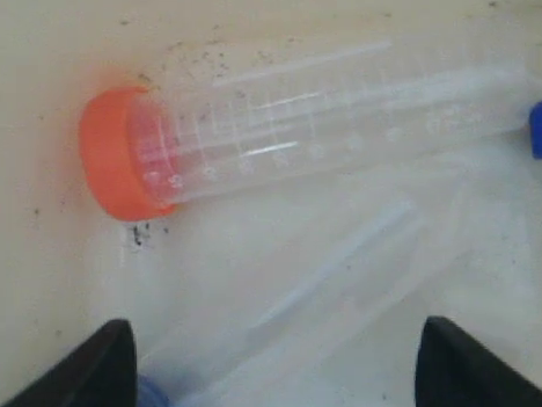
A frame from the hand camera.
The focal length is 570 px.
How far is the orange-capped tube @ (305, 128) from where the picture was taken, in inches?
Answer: About 5.9in.
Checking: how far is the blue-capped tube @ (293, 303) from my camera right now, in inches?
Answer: It's 6.3in away.
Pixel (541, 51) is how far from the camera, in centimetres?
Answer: 14.0cm or so.
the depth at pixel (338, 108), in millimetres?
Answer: That's 148mm.
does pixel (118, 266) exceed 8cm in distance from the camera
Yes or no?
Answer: yes
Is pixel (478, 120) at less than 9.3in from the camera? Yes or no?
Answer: yes
